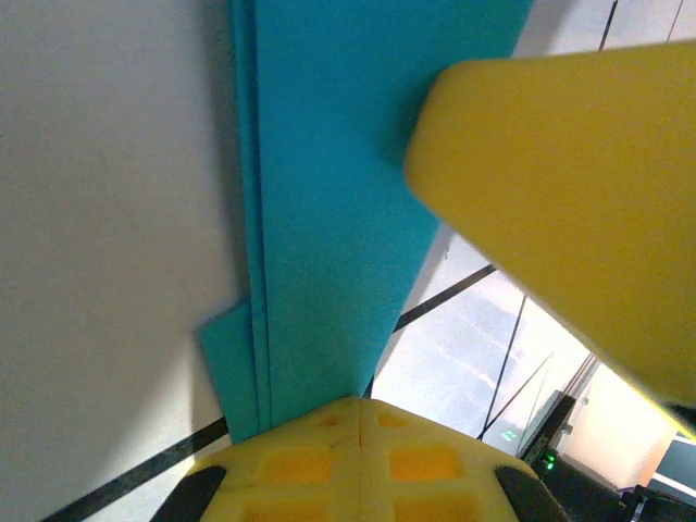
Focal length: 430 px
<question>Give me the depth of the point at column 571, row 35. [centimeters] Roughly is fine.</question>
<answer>11 centimeters, roughly.</answer>
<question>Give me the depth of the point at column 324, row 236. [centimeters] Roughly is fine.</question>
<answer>6 centimeters, roughly.</answer>
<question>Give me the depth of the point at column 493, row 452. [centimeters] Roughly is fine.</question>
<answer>7 centimeters, roughly.</answer>
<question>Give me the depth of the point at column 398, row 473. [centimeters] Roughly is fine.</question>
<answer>7 centimeters, roughly.</answer>
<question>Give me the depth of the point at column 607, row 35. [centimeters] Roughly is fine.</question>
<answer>13 centimeters, roughly.</answer>
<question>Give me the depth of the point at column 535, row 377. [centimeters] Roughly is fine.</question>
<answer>26 centimeters, roughly.</answer>
